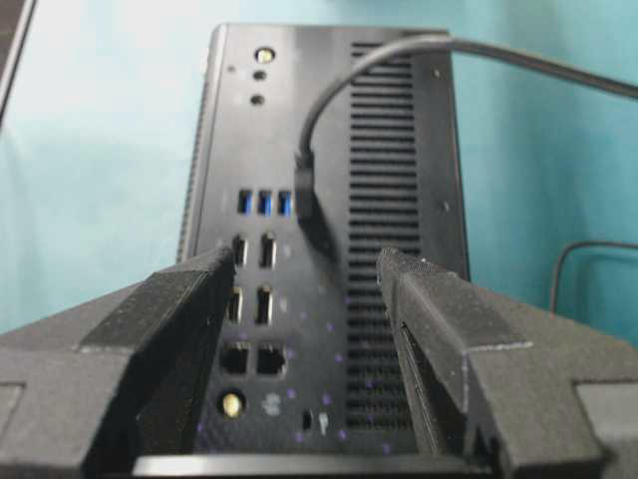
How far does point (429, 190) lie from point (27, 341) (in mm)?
206

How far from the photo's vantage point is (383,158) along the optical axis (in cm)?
28.1

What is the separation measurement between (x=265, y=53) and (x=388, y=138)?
2.95 inches

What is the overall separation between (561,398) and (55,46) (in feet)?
1.864

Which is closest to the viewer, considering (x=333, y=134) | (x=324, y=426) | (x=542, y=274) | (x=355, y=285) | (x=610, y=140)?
(x=324, y=426)

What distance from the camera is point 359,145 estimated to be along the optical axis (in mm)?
283

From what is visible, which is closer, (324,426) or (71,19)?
(324,426)

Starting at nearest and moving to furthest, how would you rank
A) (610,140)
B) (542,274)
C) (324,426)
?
(324,426) < (542,274) < (610,140)

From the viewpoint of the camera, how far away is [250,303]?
248 millimetres

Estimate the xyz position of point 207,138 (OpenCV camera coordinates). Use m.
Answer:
(-0.048, -0.049, 0.286)

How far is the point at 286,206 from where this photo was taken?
27.1 centimetres

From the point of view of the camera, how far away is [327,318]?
0.804 feet

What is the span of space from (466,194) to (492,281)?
72 mm

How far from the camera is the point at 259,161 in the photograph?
0.280 metres

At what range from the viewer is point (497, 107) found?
51.8 cm

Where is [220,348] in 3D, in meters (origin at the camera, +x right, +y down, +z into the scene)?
(-0.035, 0.037, 0.240)

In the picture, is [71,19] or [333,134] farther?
[71,19]

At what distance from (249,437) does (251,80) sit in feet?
0.533

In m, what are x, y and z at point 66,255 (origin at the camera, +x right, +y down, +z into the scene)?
(-0.179, 0.005, 0.465)

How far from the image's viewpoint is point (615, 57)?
534mm

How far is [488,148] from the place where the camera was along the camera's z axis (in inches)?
19.73

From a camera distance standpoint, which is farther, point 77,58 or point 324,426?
point 77,58
